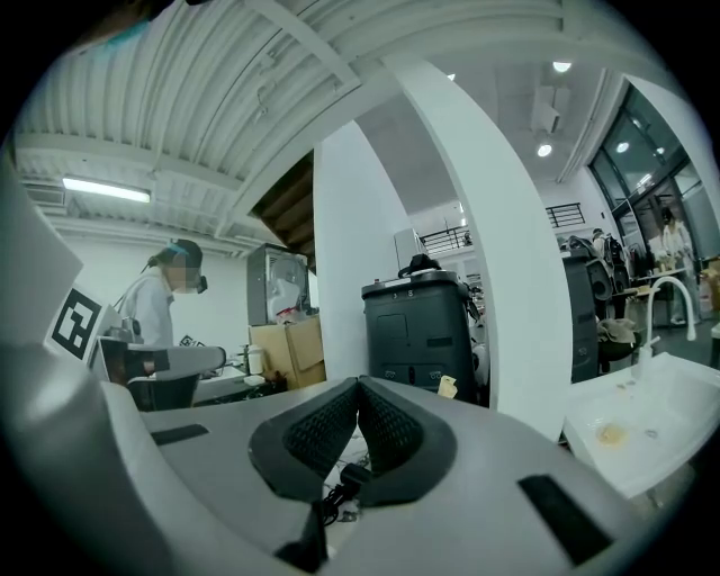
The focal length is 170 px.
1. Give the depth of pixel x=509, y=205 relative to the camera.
0.335 m
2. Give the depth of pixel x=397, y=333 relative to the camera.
0.809 m
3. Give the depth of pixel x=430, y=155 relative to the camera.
3.568 m
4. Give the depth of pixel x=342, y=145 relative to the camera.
1.440 m
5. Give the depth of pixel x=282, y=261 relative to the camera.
1.684 m
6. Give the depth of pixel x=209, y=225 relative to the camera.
2.001 m
